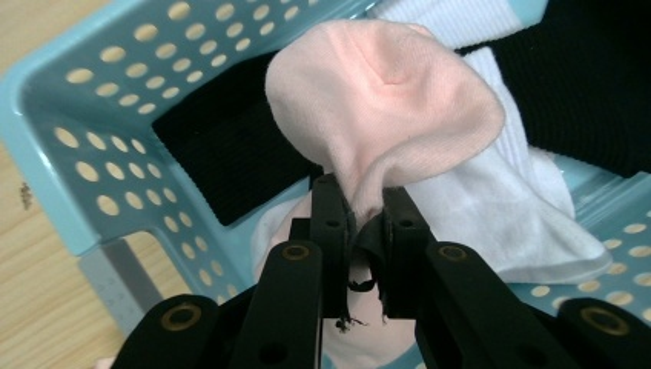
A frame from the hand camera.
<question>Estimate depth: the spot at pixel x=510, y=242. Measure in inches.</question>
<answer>approximately 6.6in</answer>
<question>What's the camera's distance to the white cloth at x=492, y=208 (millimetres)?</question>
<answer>approximately 166mm</answer>
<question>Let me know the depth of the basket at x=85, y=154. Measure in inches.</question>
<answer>approximately 5.2in</answer>
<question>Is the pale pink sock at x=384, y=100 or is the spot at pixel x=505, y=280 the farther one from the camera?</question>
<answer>the spot at pixel x=505, y=280</answer>
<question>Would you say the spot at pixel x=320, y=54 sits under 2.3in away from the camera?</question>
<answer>no</answer>
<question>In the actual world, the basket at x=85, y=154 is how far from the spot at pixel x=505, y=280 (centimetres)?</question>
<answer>approximately 20.7cm</answer>
